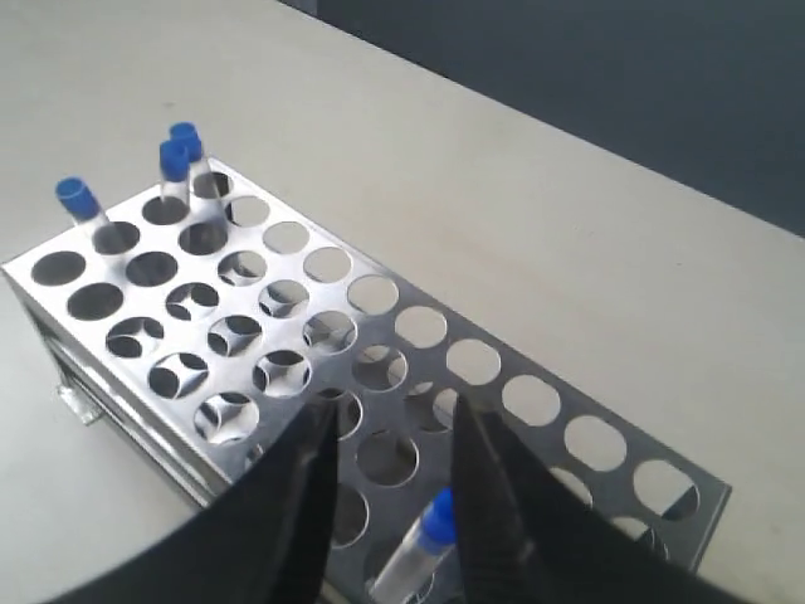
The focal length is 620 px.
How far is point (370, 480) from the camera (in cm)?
20.5
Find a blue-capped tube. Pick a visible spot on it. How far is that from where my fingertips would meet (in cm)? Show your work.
Where the fingertips would meet: pixel (397, 440), depth: about 12.0 cm
Blue-capped tube: pixel (429, 541), depth: about 16.3 cm
Forward = object depth - fingertip depth = 16.3 - 12.0 = 4.3 cm
Right of the fingertips: about 0.8 cm
Down from the fingertips: about 3.7 cm
Distance = sqrt(forward^2 + right^2 + down^2) = sqrt(4.3^2 + 0.8^2 + 3.7^2) = 5.7 cm
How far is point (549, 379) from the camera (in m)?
0.235
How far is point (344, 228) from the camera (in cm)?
41.0
